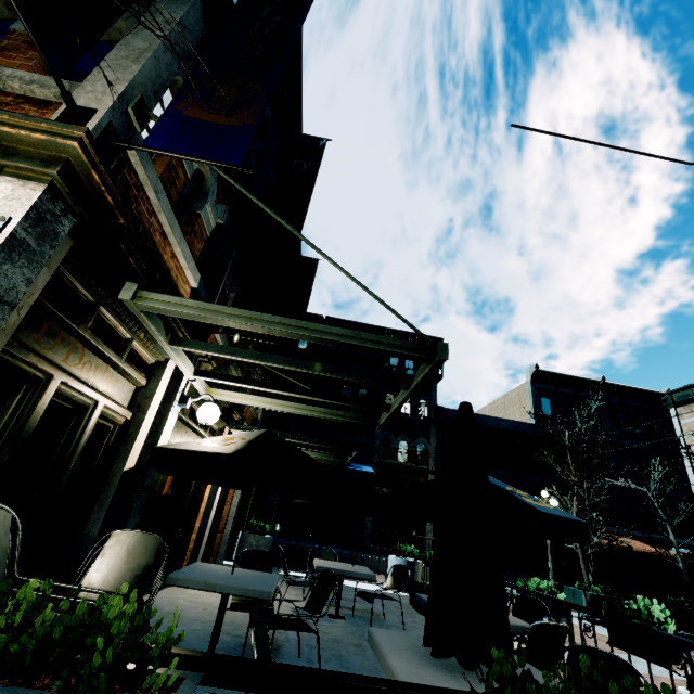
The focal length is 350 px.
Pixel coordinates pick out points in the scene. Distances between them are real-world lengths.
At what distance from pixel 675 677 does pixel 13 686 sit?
992cm

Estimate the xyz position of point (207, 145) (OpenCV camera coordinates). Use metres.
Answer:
(-1.10, -1.59, 2.74)

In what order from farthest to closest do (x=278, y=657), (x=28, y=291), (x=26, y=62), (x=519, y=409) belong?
(x=519, y=409)
(x=278, y=657)
(x=26, y=62)
(x=28, y=291)

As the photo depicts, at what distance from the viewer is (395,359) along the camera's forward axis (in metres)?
20.9

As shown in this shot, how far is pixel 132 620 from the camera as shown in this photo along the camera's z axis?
1271mm

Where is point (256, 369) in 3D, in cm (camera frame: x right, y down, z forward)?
(-266, 65, 1020)

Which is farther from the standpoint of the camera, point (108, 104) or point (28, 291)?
point (108, 104)

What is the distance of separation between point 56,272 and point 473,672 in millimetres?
4107

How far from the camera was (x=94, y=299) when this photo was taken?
3.21 m

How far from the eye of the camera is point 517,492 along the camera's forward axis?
451 centimetres

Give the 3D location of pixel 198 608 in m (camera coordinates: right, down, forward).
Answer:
(-2.38, 4.22, 5.59)

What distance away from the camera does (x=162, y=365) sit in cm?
458

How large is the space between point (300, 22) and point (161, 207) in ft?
8.27

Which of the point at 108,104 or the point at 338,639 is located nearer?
the point at 108,104

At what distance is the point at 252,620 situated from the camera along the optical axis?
83.6 inches

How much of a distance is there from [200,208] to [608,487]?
2796 centimetres

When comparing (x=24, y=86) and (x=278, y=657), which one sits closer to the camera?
(x=24, y=86)

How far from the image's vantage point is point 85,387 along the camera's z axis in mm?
3293

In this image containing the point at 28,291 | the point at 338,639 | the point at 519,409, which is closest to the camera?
the point at 28,291

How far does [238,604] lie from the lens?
457 centimetres

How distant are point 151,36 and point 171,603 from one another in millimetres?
7444

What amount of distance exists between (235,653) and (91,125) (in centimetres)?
552

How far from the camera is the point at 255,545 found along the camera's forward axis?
33.7ft
